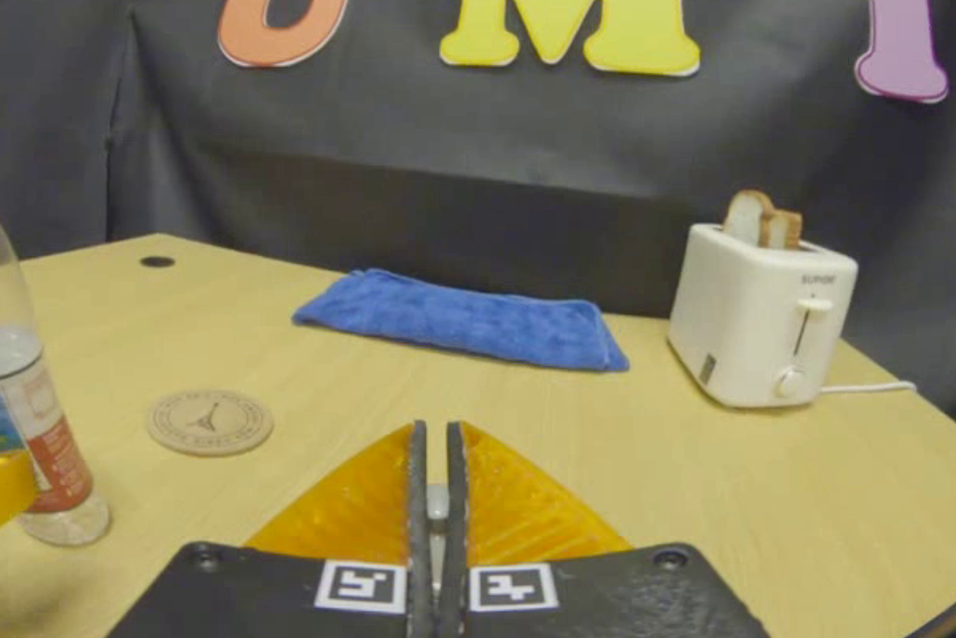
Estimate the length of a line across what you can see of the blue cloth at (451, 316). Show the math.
Actual size: about 34.8 cm
Edge pixels: (315, 296), (616, 342)
Size in pixels = sqrt((616 - 315)^2 + (342 - 296)^2) = 304 px
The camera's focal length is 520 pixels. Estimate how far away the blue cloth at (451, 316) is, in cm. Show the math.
Distance = focal length * actual size / size in pixels = 520 * 34.8 / 304 = 59.5 cm
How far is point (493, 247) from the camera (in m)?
0.747
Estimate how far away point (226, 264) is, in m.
0.767
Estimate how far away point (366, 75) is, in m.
0.799
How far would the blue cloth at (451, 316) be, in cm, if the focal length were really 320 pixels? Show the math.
Distance = focal length * actual size / size in pixels = 320 * 34.8 / 304 = 36.6 cm
